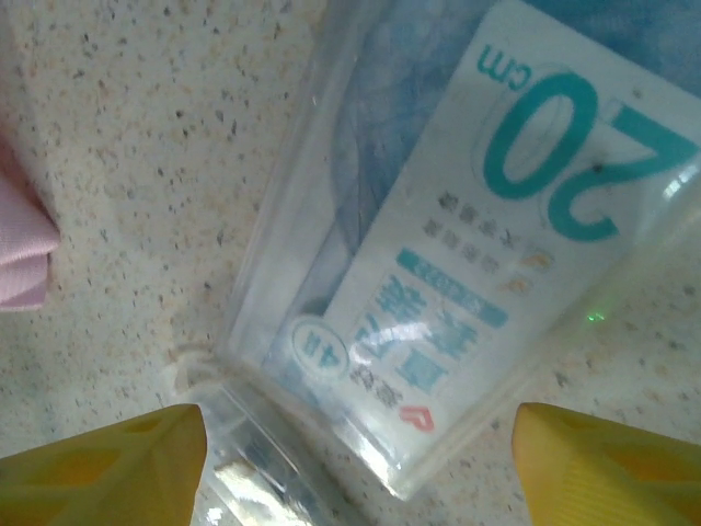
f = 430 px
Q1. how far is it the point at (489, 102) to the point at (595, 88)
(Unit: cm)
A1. approx. 1.9 cm

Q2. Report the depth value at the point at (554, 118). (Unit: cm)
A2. approx. 8.2 cm

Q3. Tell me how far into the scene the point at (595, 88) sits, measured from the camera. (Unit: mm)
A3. approx. 76 mm

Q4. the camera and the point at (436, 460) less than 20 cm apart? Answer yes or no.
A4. yes

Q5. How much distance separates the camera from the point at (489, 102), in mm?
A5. approx. 88 mm

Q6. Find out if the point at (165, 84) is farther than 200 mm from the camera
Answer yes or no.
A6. no

